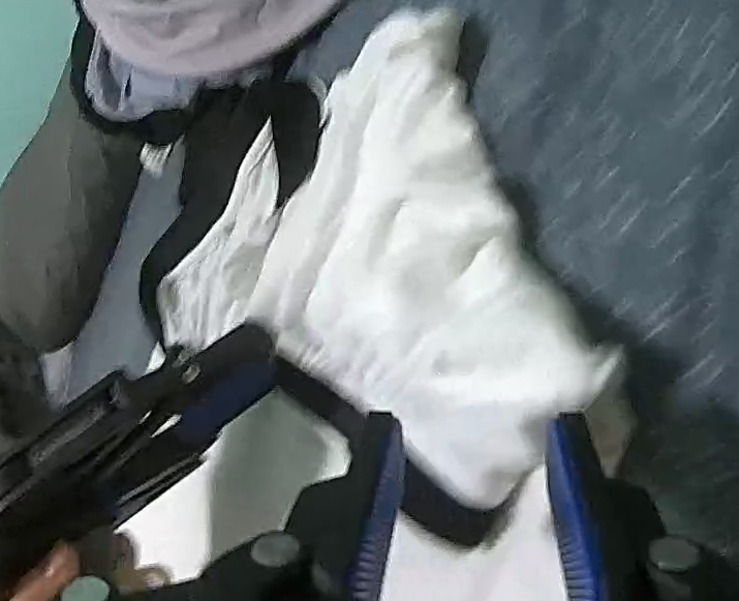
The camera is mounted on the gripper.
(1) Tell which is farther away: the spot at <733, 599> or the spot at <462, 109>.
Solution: spot at <462, 109>
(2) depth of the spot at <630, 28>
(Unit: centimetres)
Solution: 16.9
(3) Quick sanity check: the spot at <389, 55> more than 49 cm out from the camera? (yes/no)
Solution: no
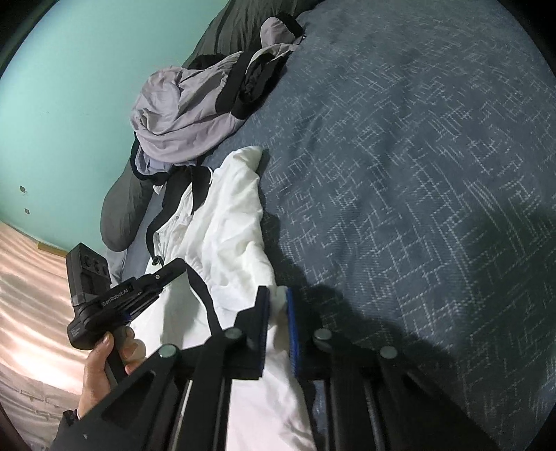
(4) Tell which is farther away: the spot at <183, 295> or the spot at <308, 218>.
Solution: spot at <183, 295>
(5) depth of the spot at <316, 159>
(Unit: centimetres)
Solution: 16.5
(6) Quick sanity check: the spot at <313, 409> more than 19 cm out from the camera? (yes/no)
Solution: no
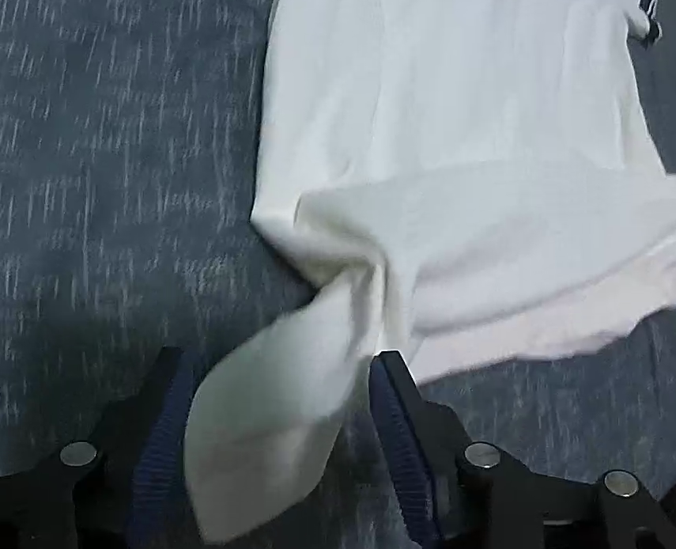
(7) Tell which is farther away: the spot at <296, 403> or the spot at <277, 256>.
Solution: spot at <277, 256>
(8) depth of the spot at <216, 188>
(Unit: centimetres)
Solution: 17.6
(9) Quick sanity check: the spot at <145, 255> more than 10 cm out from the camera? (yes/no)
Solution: yes
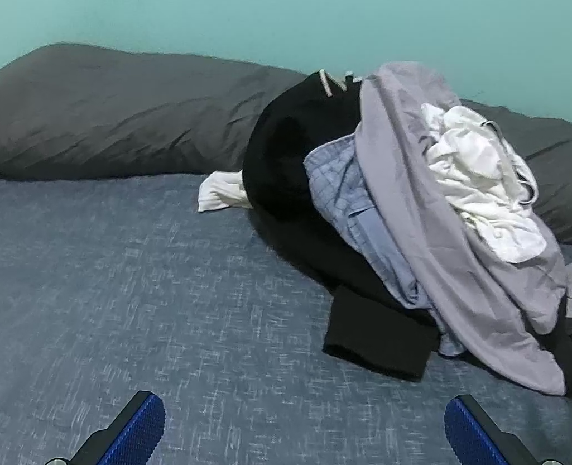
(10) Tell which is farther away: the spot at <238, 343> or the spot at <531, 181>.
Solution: spot at <531, 181>
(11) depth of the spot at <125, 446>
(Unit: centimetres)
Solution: 7.7
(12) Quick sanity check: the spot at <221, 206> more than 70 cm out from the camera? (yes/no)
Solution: no
